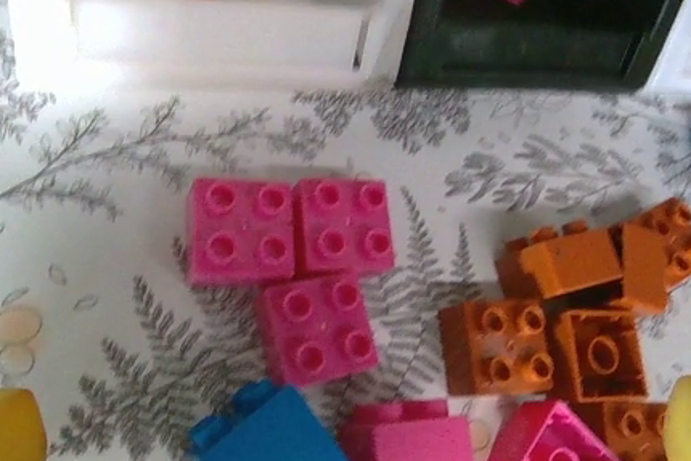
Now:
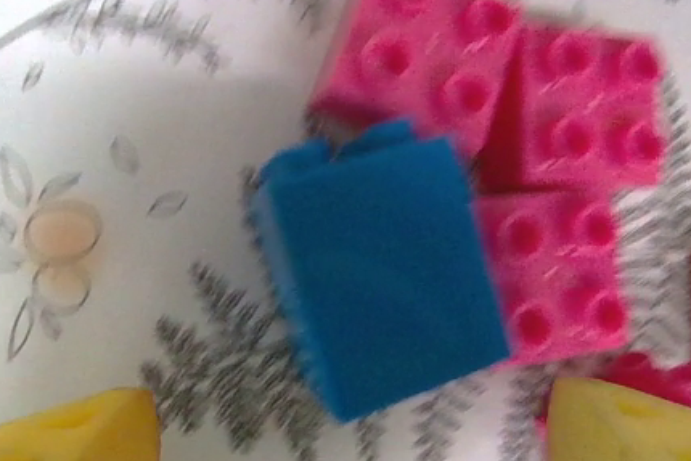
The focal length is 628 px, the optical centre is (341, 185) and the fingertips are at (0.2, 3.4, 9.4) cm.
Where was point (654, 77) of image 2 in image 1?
[381, 204]
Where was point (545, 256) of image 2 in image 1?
[314, 314]
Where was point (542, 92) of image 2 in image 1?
[313, 217]
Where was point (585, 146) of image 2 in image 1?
[340, 247]
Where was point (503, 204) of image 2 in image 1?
[285, 287]
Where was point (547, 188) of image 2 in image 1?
[318, 274]
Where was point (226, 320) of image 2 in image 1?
[126, 374]
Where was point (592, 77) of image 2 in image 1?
[341, 206]
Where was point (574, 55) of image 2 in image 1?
[329, 195]
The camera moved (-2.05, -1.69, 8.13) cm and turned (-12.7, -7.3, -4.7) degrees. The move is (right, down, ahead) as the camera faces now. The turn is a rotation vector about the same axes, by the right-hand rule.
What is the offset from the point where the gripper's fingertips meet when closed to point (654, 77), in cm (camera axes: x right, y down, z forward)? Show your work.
Same point in image 1: (381, 204)
Lens distortion: small
With the camera's turn undone = (381, 204) rotated by (12.7, 7.3, 4.7) degrees = (468, 69)
Disparity in x = 468 - 654 = -186 px
Pixels from centre = 468 - 341 = 127 px
Depth = (focal length × move right - pixels from centre × move ahead) / disparity = (628 × (-2.05) - 127 × 8.13) / (-186) = (-1287.4 - 1032.51) / (-186) = -2319.91 / (-186) = 12.5 cm
Right of the camera = (x - centre x) × depth / focal length = (654 - 341) × 12.5 / 628 = 6.2 cm
Down from the camera = (y - centre y) × depth / focal length = (77 - 185) × 12.5 / 628 = -2.1 cm
Offset = (right, down, depth) - fingertips = (6.2, -2.1, 12.5) - (0.2, 3.4, 9.4) = (6.0, -5.5, 3.1) cm
Between the fingers? no
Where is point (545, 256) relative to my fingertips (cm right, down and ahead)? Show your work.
Same point in image 1: (314, 314)
Lens distortion: small
With the camera's turn undone = (314, 314) rotated by (12.7, 7.3, 4.7) degrees = (389, 174)
Disparity in x = 389 - 545 = -156 px
Pixels from centre = 389 - 341 = 48 px
Depth = (focal length × move right - pixels from centre × move ahead) / disparity = (628 × (-2.05) - 48 × 8.13) / (-156) = (-1287.4 - 390.24) / (-156) = -1677.64 / (-156) = 10.8 cm
Right of the camera = (x - centre x) × depth / focal length = (545 - 341) × 10.8 / 628 = 3.5 cm
Down from the camera = (y - centre y) × depth / focal length = (256 - 185) × 10.8 / 628 = 1.2 cm
Offset = (right, down, depth) - fingertips = (3.5, 1.2, 10.8) - (0.2, 3.4, 9.4) = (3.3, -2.2, 1.4) cm
Between the fingers? no
